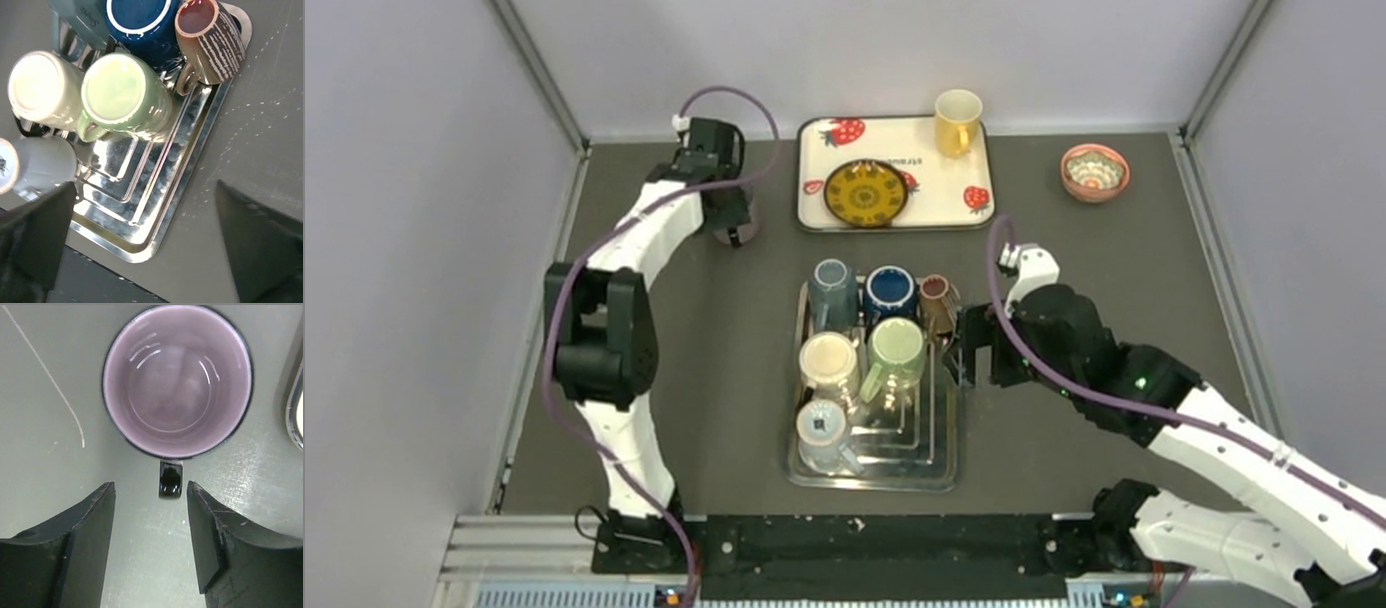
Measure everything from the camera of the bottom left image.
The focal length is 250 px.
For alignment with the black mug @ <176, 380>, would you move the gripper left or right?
right
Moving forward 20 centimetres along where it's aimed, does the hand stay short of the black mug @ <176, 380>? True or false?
false
